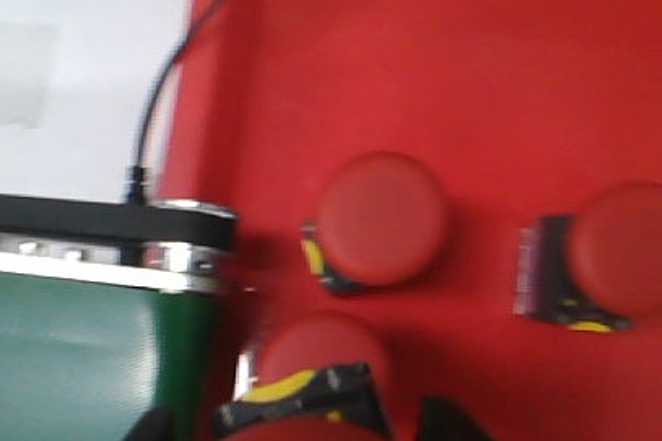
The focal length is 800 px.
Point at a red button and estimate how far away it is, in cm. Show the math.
Position in the image: (640, 243)
Edge pixels: (618, 188), (658, 310)
Span in the image = sqrt((658 - 618)**2 + (310 - 188)**2) = 128 px
Real span ~ 3.5 cm
Distance = focal length * real span / span in the image = 800 * 3.5 / 128 = 21.9 cm
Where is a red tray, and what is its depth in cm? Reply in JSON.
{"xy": [555, 39], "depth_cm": 30.8}
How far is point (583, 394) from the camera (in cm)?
28.8
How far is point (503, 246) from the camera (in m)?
0.298
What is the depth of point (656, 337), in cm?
29.1
